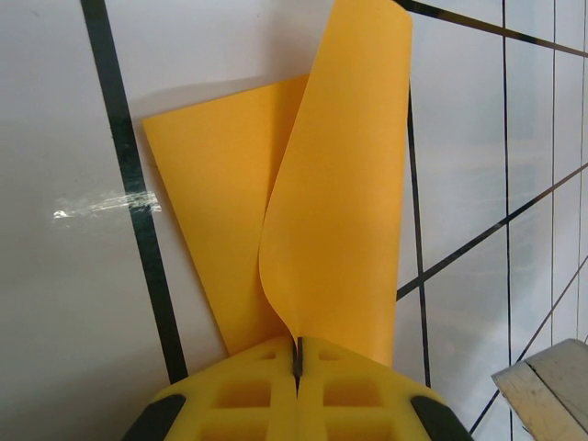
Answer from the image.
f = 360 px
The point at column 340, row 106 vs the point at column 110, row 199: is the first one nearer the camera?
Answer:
Nope
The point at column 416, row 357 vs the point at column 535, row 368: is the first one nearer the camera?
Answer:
Nope
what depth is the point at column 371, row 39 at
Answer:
About 3.3 inches
